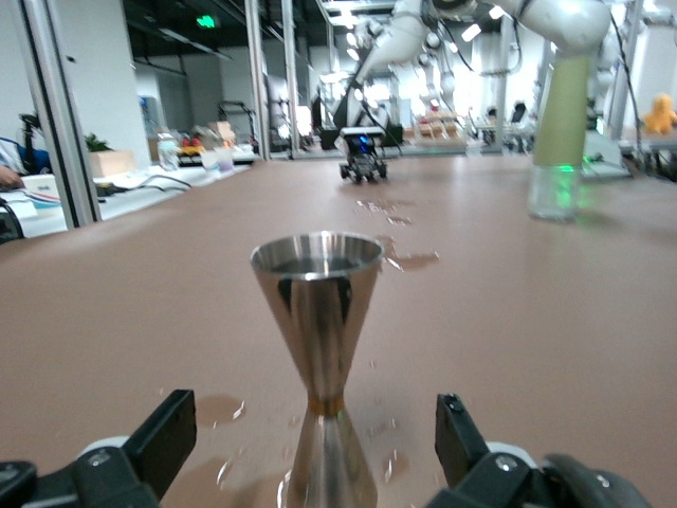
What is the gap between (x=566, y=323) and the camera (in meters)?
0.33

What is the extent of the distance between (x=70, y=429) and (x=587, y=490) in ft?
0.85

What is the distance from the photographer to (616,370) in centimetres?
26.6

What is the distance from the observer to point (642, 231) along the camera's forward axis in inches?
22.39

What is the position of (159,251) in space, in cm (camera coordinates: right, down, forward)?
(-25.3, -1.0, 56.7)

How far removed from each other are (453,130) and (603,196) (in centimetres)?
188.2

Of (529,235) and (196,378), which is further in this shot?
(529,235)

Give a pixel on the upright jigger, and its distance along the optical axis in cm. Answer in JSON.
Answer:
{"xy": [317, 319], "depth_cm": 13.8}

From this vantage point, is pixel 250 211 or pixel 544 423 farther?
pixel 250 211

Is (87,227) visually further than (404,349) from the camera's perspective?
Yes

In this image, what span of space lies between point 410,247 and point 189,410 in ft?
1.41

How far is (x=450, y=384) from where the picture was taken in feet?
0.86

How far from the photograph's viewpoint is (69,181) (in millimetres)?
645

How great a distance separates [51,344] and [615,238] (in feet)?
2.11

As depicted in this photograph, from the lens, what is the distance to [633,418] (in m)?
0.23

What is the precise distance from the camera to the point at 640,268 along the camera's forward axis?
0.43 m

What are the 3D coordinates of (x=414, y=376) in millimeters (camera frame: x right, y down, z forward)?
(48, 78, 271)

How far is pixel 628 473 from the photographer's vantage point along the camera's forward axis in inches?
7.52
